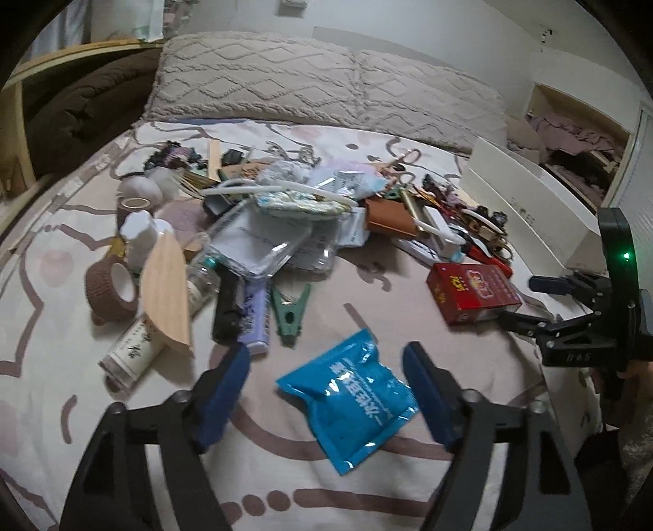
The brown tape roll near (112,292) lies at roughly 11.5 centimeters from the camera.
In camera coordinates, pixel (363,446) has a depth of 11.2 centimeters.
The direct distance between the green clip near (291,311) and the brown leather case near (390,219) works out to 11.7 centimeters.
The segment joining the brown tape roll near (112,292) and pixel (516,316) has a length of 30.7 centimeters.
From the lens, the blue foil pouch near (351,398) is about 12.6 centimeters away.
From where the picture was taken, the white open box near (531,200) is about 27.6 centimeters away.
